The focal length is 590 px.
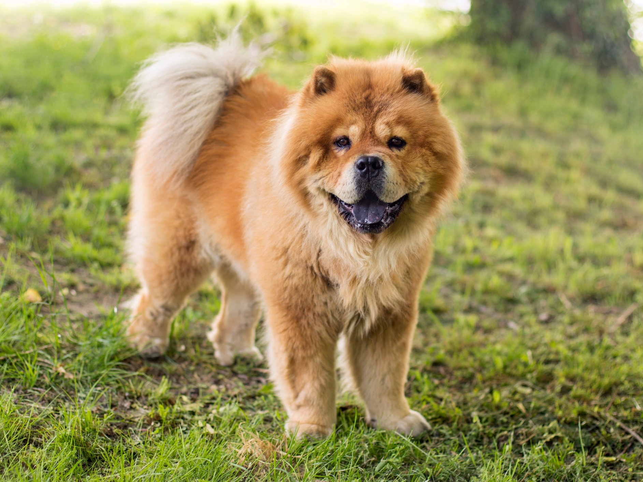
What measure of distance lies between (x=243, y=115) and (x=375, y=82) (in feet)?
3.06

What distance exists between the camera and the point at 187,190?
3.32 meters

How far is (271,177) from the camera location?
2.86 m

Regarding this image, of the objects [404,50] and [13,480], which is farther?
[404,50]

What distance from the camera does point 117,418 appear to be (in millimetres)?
2680

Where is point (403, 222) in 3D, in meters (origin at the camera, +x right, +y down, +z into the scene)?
(0.37, -0.08, 2.70)

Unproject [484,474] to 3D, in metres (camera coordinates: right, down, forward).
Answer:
(0.69, 0.99, 2.50)

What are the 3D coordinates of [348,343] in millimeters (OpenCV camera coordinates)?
(139, 539, 3104)

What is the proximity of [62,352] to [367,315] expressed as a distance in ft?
4.99

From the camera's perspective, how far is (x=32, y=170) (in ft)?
14.9

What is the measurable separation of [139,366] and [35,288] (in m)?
0.83

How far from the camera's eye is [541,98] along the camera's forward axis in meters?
8.13

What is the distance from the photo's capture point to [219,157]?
3.29 m

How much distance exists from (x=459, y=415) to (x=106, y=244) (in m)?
2.76

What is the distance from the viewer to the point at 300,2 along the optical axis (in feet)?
35.6

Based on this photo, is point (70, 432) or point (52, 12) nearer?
point (70, 432)

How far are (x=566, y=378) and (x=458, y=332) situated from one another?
30.0 inches

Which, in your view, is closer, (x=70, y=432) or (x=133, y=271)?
(x=70, y=432)

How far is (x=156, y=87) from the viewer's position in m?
3.44

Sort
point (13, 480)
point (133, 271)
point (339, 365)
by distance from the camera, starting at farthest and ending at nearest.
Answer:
point (133, 271)
point (339, 365)
point (13, 480)

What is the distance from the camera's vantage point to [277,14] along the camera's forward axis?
778cm

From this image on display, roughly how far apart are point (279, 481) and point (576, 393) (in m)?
1.87

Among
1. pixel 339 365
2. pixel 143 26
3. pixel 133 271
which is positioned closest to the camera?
pixel 339 365
